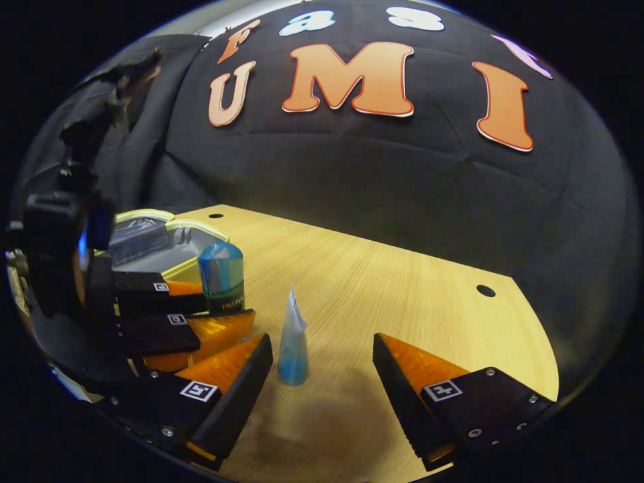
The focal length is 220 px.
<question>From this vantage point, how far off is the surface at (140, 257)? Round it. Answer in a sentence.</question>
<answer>The surface at (140, 257) appears at a camera distance of 33 centimeters.</answer>
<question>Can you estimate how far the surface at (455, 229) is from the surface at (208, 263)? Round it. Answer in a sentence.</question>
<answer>The surface at (208, 263) and the surface at (455, 229) are 54 centimeters apart.</answer>
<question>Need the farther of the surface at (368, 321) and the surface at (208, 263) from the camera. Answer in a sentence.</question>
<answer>Of the surface at (368, 321) and the surface at (208, 263), the one farther from the camera is the surface at (368, 321).</answer>
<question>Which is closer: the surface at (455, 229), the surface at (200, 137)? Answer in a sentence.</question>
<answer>Looking at the surface at (455, 229) and the surface at (200, 137), the camera sits closer to the surface at (455, 229).</answer>
